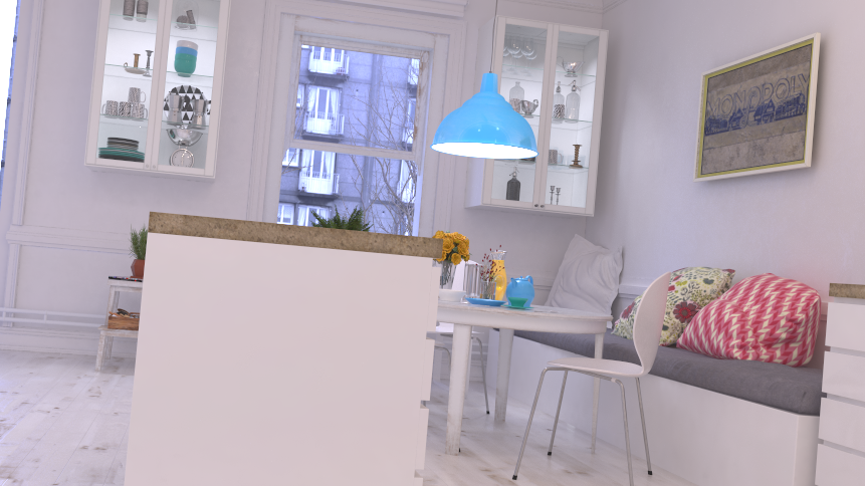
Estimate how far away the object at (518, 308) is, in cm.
398.2
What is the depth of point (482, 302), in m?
4.079
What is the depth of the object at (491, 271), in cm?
427.9
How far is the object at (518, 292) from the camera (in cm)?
433.1
